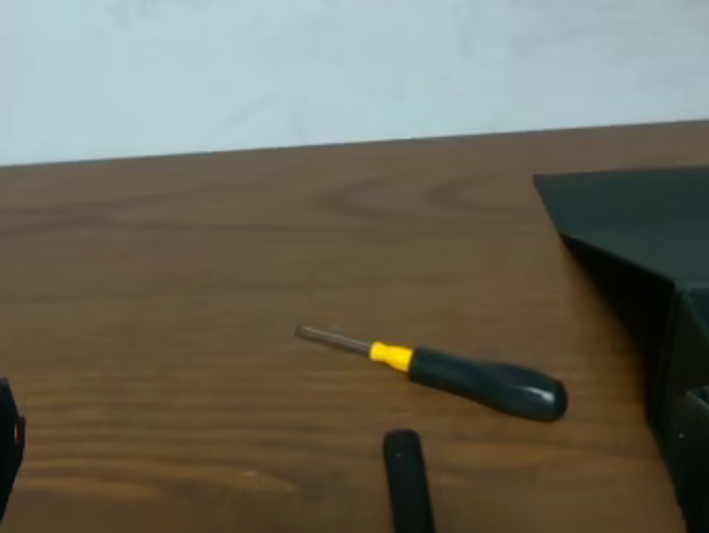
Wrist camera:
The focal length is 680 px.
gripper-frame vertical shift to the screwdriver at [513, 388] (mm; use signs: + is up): -157
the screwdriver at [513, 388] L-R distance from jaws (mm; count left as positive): -78
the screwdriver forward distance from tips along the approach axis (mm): 173
